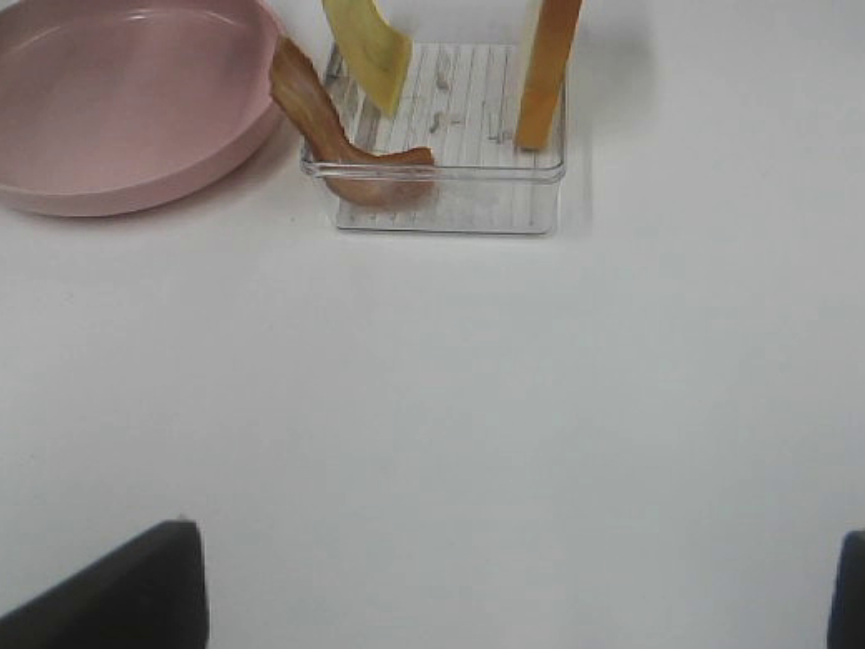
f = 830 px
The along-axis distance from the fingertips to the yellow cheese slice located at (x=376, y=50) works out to 43 centimeters.
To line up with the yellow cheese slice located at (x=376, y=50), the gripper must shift left.
